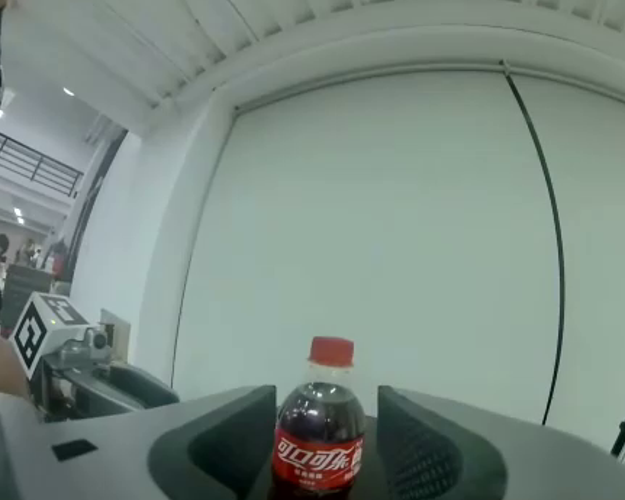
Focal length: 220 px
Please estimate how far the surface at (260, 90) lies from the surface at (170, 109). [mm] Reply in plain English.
Straight-line distance, the surface at (260, 90) to the surface at (170, 109): 917 millimetres.

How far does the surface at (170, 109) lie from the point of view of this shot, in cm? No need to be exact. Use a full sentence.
From where the picture was taken, the surface at (170, 109) is about 160 centimetres away.

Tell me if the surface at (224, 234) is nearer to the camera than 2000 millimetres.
yes

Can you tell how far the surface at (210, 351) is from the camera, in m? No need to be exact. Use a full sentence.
The camera sees the surface at (210, 351) at a depth of 0.94 metres.

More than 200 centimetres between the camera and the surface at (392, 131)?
no

